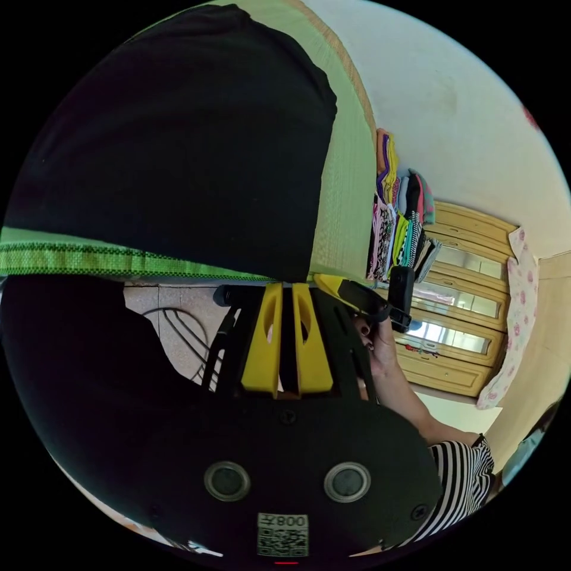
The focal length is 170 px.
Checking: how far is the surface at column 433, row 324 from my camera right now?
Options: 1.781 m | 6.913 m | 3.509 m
1.781 m
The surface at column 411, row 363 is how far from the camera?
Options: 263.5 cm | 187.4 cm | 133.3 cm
187.4 cm
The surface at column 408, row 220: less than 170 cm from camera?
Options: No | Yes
Yes
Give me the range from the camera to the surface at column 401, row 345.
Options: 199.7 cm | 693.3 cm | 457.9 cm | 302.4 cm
199.7 cm
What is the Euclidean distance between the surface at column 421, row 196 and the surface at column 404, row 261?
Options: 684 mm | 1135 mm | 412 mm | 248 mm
1135 mm
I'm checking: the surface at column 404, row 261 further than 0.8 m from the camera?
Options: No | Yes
Yes
